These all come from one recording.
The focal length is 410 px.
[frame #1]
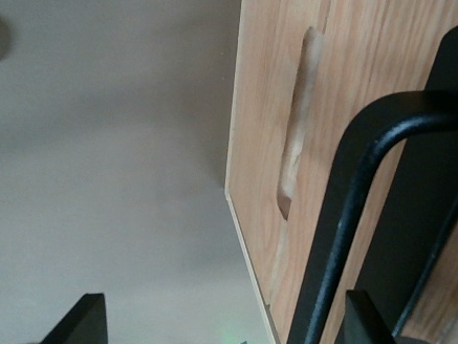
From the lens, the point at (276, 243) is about 0.29m away.
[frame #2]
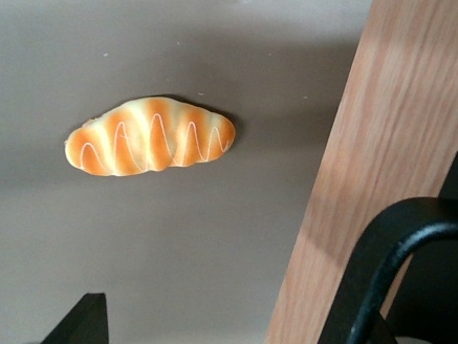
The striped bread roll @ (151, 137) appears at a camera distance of 0.32m.
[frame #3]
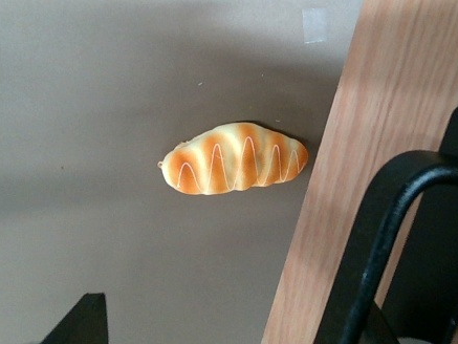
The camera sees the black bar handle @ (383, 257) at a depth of 0.12m.
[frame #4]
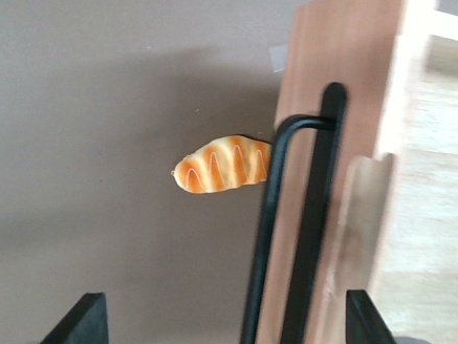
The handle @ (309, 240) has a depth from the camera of 0.23m.
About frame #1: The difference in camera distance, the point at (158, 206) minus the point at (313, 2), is 0.24m.
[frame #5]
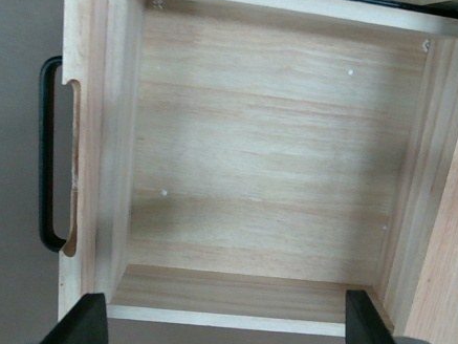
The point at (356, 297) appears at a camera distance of 0.14m.
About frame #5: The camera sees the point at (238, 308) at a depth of 0.37m.
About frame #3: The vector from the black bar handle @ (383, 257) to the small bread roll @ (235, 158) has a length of 0.24m.
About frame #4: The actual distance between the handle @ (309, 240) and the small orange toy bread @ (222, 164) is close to 0.24m.
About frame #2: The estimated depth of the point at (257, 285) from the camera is 0.45m.
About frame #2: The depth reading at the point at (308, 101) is 0.37m.
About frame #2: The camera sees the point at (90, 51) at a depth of 0.32m.
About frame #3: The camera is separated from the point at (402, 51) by 0.16m.
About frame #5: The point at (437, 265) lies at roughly 0.29m from the camera.
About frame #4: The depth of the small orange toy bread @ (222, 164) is 0.46m.
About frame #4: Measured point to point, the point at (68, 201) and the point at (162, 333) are 0.20m apart.
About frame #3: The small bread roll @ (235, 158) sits 0.35m from the camera.
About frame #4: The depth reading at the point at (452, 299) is 0.36m.
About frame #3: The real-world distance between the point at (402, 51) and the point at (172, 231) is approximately 0.28m.
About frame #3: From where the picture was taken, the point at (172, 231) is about 0.39m away.
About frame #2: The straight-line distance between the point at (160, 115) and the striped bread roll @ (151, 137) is 0.02m.
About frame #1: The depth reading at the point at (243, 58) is 0.34m.
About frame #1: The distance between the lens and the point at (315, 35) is 0.20m.
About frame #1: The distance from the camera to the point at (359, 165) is 0.11m.
